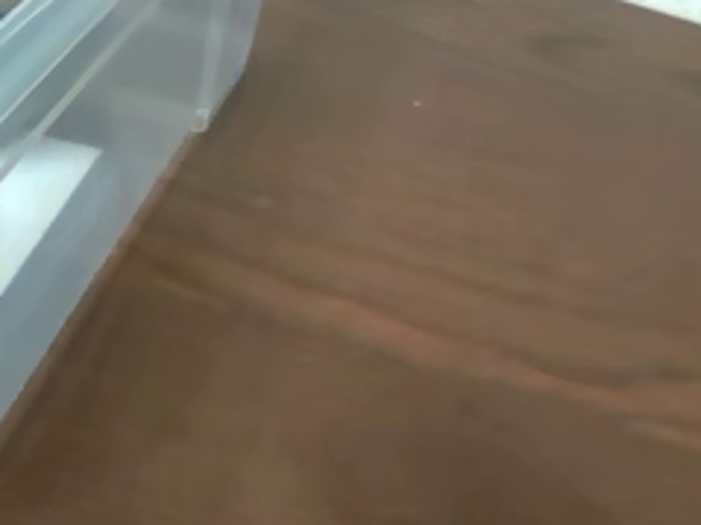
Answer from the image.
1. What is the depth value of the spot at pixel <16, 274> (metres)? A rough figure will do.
The camera is 0.25 metres from the spot at pixel <16, 274>.
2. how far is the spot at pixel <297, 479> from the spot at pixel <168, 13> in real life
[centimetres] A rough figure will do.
I get 15 centimetres.
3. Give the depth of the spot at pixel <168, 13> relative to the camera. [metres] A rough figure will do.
Close to 0.31 metres.
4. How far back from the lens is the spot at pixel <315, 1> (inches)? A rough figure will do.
Roughly 20 inches from the viewpoint.
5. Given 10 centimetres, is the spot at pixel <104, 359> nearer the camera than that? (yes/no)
no
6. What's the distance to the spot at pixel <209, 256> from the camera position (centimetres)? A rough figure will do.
That's 34 centimetres.
